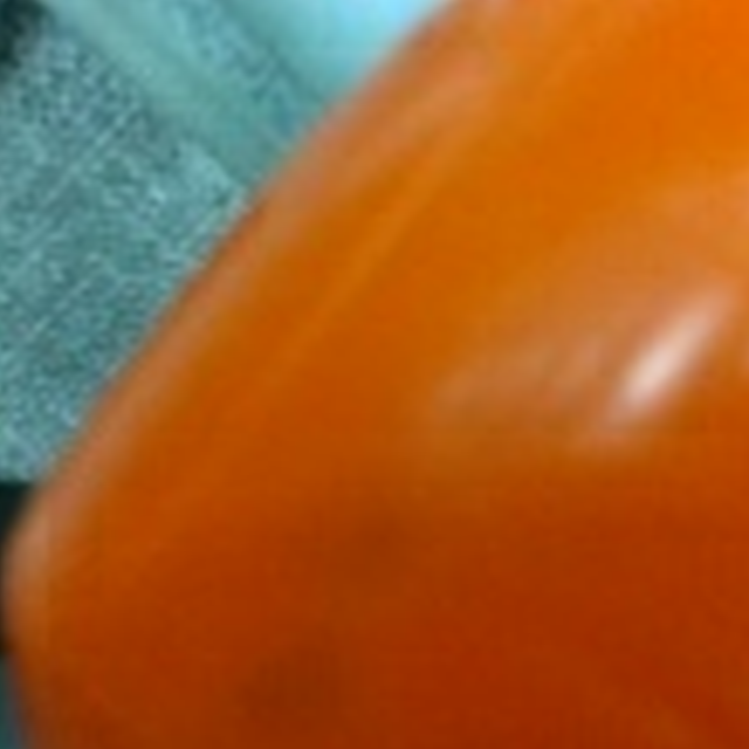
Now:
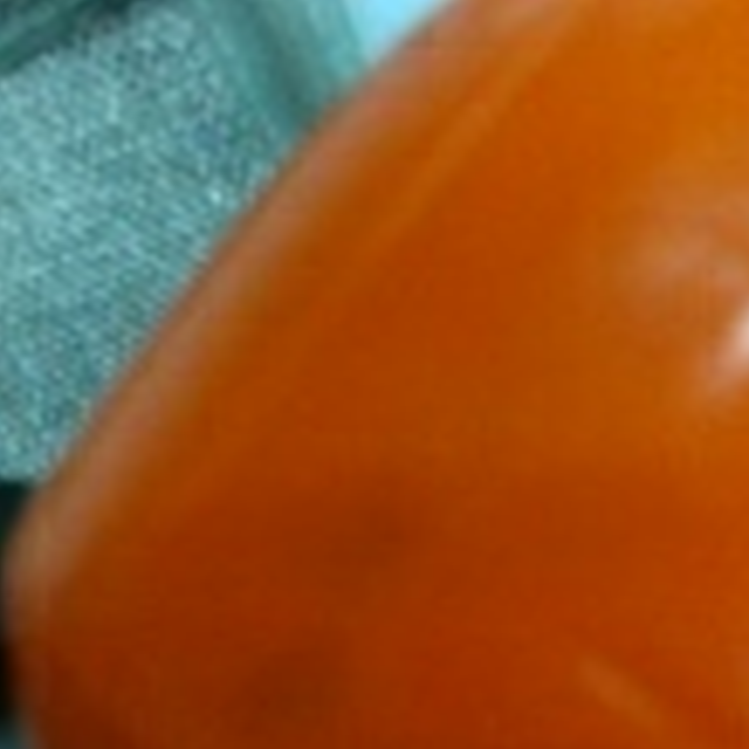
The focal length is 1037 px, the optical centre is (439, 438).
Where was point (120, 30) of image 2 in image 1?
[14, 75]
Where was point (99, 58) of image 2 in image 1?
[7, 110]
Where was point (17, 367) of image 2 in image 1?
[56, 422]
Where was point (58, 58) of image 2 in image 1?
out of view
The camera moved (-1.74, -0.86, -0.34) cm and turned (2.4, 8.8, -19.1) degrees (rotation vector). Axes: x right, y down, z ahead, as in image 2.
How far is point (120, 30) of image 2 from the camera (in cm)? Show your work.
Same point in image 1: (14, 75)
Lens distortion: too large to triangulate
Depth by eye ≈ 13.6 cm
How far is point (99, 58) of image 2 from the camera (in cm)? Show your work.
Same point in image 1: (7, 110)
Lens distortion: too large to triangulate
Depth by eye ≈ 13.7 cm
